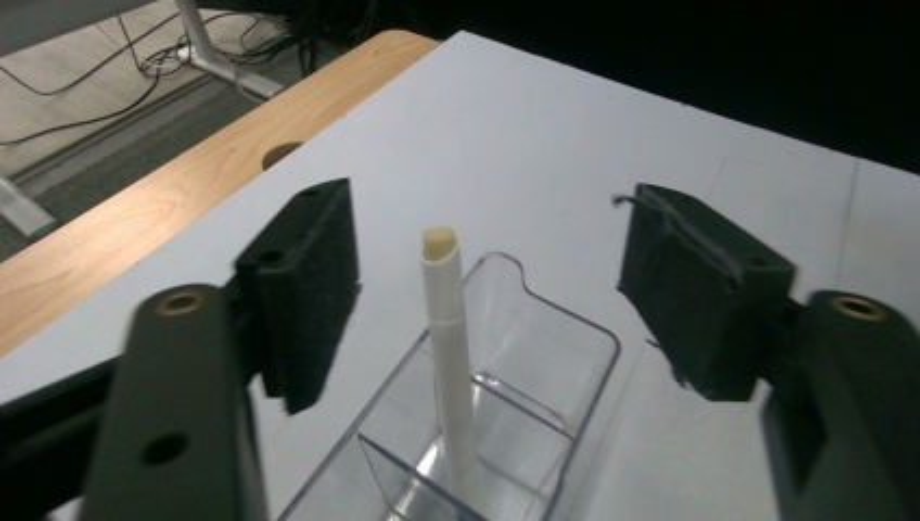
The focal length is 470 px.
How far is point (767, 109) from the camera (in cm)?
70.8
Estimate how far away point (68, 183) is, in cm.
123.7
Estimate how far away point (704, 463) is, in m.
0.235
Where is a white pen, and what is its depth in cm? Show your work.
Location: (450, 359)
Opposite edges: (434, 368), (468, 365)
Apparent size = √((468 - 434)² + (368 - 365)²) = 34 px
Actual size ≈ 1.2 cm
Depth = focal length · actual size / apparent size = 470 · 1.2 / 34 = 16.6 cm
